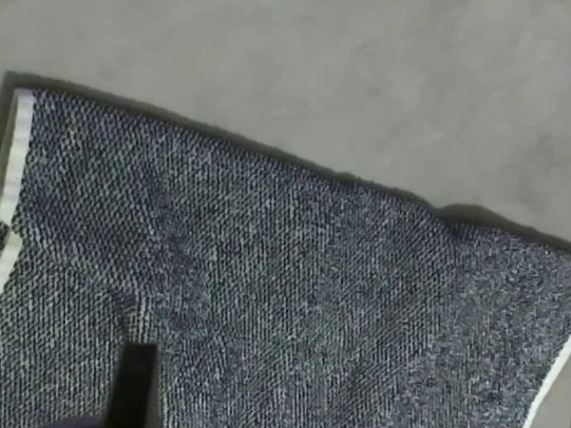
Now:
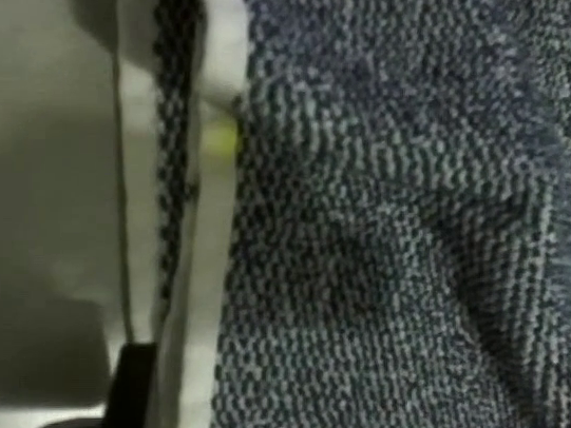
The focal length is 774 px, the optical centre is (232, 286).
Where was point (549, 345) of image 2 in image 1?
hidden
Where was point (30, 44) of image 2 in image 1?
out of view
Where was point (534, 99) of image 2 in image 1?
[160, 259]
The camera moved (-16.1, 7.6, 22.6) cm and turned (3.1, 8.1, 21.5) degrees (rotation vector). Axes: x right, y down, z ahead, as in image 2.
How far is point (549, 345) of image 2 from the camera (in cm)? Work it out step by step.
Same point in image 1: hidden, so can't triangulate
Depth ≈ 19.0 cm
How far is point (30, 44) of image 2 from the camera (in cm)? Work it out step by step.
Same point in image 1: out of view, so can't triangulate
Depth ≈ 14.6 cm
